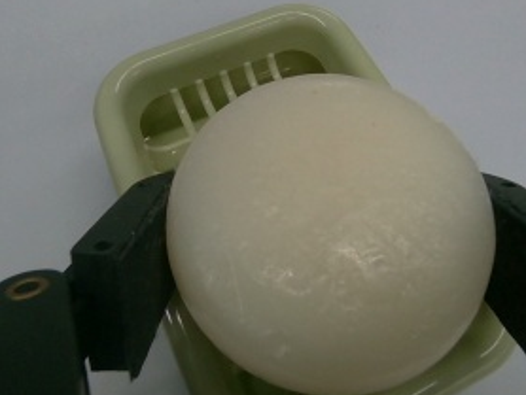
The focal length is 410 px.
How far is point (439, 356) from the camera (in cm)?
7.1
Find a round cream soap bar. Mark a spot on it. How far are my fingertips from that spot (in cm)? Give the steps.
Where the fingertips would meet: at (311, 201), depth ≈ 11.4 cm
Round cream soap bar: at (330, 216), depth ≈ 7.0 cm
Ahead = object depth − fingertip depth = 7.0 − 11.4 = -4.4 cm
Right of the fingertips ≈ -0.1 cm
Down from the fingertips ≈ 0.0 cm
Total distance = √(ahead² + right² + down²) = √((-4.4)² + (-0.1)² + 0.0²) = 4.4 cm
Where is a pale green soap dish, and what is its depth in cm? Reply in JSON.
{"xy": [175, 84], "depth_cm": 13.4}
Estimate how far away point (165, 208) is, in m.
0.08
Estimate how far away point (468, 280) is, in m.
0.07
